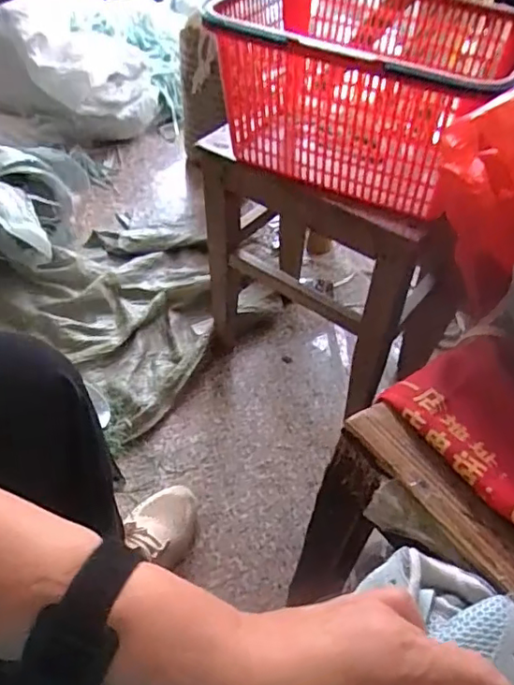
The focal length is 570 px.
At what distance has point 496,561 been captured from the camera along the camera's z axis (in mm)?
352

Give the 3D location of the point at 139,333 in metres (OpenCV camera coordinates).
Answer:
(-0.216, -0.015, 1.063)

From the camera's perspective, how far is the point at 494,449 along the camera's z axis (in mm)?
405

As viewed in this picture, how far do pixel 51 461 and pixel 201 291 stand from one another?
0.700 m

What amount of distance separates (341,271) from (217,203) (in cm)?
51.1

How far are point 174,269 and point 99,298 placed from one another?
17.0 cm

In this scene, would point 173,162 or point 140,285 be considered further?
point 173,162

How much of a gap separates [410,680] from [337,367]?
863mm

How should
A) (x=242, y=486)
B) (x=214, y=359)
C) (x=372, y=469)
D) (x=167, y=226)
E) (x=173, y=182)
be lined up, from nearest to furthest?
1. (x=372, y=469)
2. (x=242, y=486)
3. (x=214, y=359)
4. (x=167, y=226)
5. (x=173, y=182)

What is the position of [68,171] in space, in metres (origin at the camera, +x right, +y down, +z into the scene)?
(-0.423, -0.382, 1.339)

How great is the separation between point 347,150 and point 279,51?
0.394 feet

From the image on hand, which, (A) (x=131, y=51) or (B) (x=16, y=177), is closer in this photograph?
(B) (x=16, y=177)

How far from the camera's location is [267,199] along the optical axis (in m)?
0.797

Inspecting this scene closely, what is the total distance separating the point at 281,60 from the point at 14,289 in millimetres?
762

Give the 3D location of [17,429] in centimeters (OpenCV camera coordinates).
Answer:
(-18.4, 6.8, 44.3)

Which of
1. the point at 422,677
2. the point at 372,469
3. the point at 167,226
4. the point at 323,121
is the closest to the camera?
the point at 422,677

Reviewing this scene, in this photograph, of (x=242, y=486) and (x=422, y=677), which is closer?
(x=422, y=677)

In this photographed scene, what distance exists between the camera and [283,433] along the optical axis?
96.2 centimetres

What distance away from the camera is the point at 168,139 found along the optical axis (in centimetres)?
162.3

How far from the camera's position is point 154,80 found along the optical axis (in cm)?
153.0

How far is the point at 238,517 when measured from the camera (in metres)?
0.858

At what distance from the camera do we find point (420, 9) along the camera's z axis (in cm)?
74.4

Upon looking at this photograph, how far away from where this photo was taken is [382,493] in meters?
0.390
